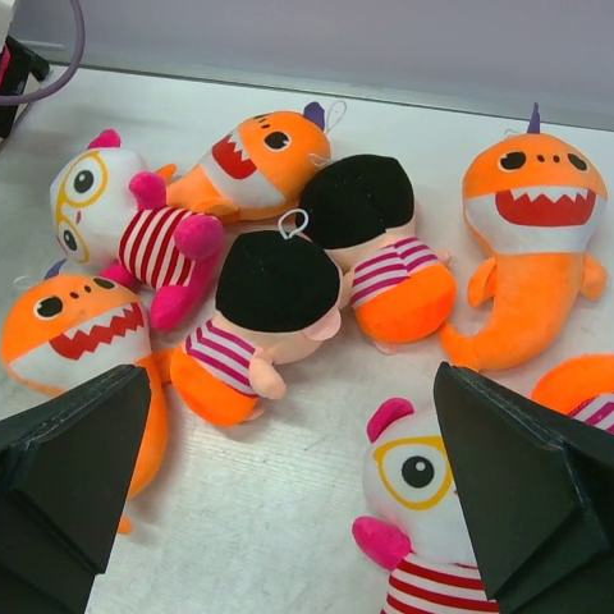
left or right: which way does the orange shark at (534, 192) go to reach the striped doll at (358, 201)? -> left
Is the gripper's fingertip position short of the striped doll after moving 0.55 m forward? True or false? -> False
